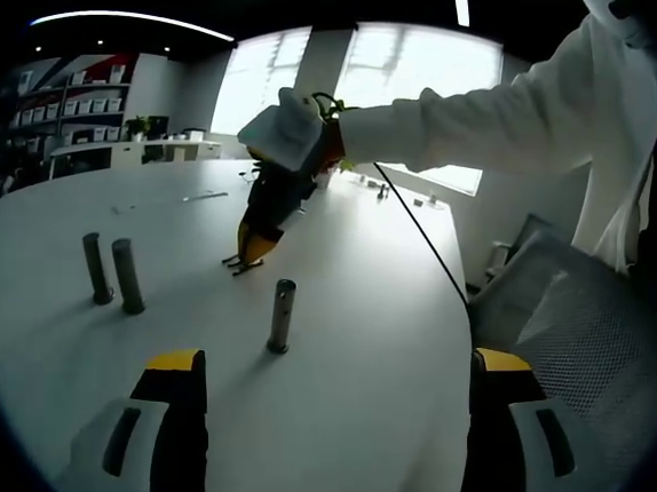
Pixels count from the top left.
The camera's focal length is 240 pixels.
Tell me the distance between the camera and pixel (448, 303). (Unit: m) Roughly is fine. Digits only. -> 0.3
Estimate the camera's range to pixel (311, 76). (Unit: m) Roughly is fine. Digits only. -> 2.5
What's the depth to pixel (152, 100)? (Unit: m) Roughly is fine. Digits only. -> 3.5
Could you estimate how far pixel (152, 153) is from the camera? (Unit: m) Roughly is fine. Digits only. -> 3.0
Is pixel (254, 402) further back in the scene than pixel (342, 314)? (Y/N) -> N
Estimate the camera's range to pixel (212, 57). (Unit: m) Roughly is fine. Digits only. -> 3.4
Distance of pixel (448, 303) relative to pixel (152, 153)? (Unit: m) Roughly is fine. Digits only. -> 4.4
